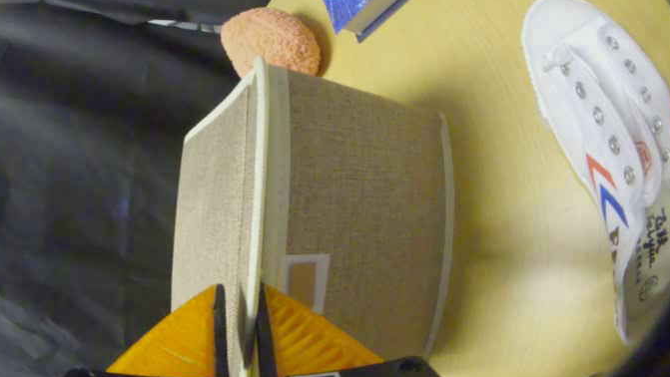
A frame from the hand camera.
Checking point <329, 212> against point <430, 166>, the one with less depth is point <329, 212>.
Point <42, 344> and point <320, 355> are 654 millimetres apart.
Point <320, 355> sits 99 millimetres from the camera.
The direct distance between point <430, 166> and point <361, 178> works out to 68 millimetres.
In the real scene, point <54, 115> and point <377, 213> are separated by 665 millimetres, point to point.
